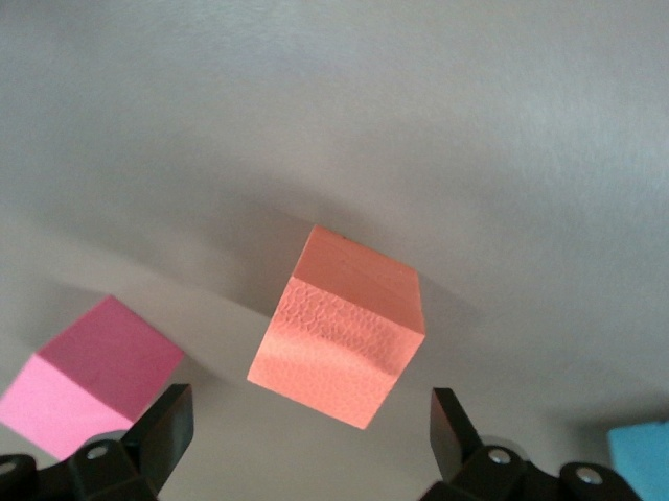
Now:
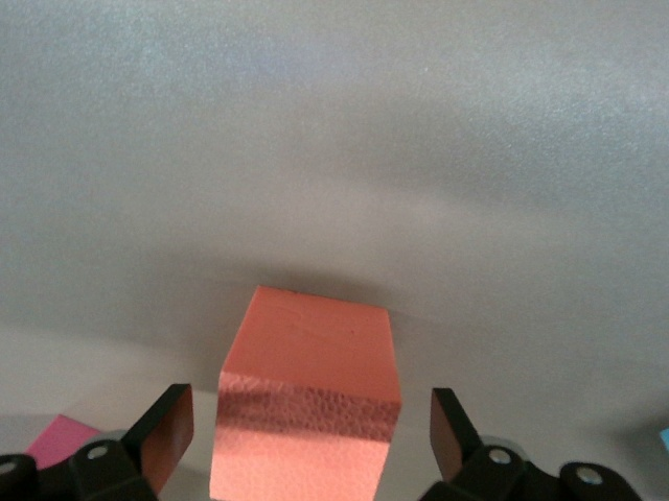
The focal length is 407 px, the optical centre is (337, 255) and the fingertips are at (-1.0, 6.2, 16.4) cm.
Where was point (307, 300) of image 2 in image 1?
[355, 246]
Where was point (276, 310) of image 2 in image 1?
[330, 246]
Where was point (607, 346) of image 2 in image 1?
[588, 346]
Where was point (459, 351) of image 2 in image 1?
[466, 321]
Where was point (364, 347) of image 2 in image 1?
[398, 292]
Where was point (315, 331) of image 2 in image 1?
[360, 270]
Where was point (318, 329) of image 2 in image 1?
[363, 269]
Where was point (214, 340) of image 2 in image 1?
[263, 262]
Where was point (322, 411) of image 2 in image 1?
[360, 328]
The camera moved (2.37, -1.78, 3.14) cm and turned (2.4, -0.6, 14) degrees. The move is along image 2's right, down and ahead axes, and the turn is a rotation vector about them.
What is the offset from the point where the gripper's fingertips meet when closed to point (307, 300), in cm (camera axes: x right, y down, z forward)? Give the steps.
In image 1: (355, 246)
Lens distortion: small
Without the rotation = (355, 246) rotated by (-2.4, 0.6, -14) degrees = (359, 258)
Disparity in x = 359 - 307 = 52 px
Pixels from centre = 359 - 337 = 22 px
Depth = (focal length · move right - pixels from centre · move ahead) / disparity = (407 · 2.37 - 22 · 3.14) / 52 = (964.59 - 69.08) / 52 = 895.51 / 52 = 17.2 cm
Right of the camera = (x - centre x) · depth / focal length = (307 - 337) · 17.2 / 407 = -1.3 cm
Down from the camera = (y - centre y) · depth / focal length = (300 - 255) · 17.2 / 407 = 1.9 cm
Offset = (right, down, depth) - fingertips = (-1.3, 1.9, 17.2) - (-1.0, 6.2, 16.4) = (-0.3, -4.3, 0.8) cm
Would the fingertips close on that exact spot? no
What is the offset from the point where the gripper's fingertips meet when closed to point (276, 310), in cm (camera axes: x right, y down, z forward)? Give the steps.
In image 1: (330, 246)
Lens distortion: small
Without the rotation = (330, 246) rotated by (-2.4, 0.6, -14) degrees = (334, 264)
Disparity in x = 334 - 276 = 58 px
Pixels from centre = 334 - 337 = -3 px
Depth = (focal length · move right - pixels from centre · move ahead) / disparity = (407 · 2.37 - (-3) · 3.14) / 58 = (964.59 - (-9.42)) / 58 = 974.01 / 58 = 16.8 cm
Right of the camera = (x - centre x) · depth / focal length = (276 - 337) · 16.8 / 407 = -2.5 cm
Down from the camera = (y - centre y) · depth / focal length = (310 - 255) · 16.8 / 407 = 2.3 cm
Offset = (right, down, depth) - fingertips = (-2.5, 2.3, 16.8) - (-1.0, 6.2, 16.4) = (-1.5, -3.9, 0.4) cm
Would the fingertips close on that exact spot? no
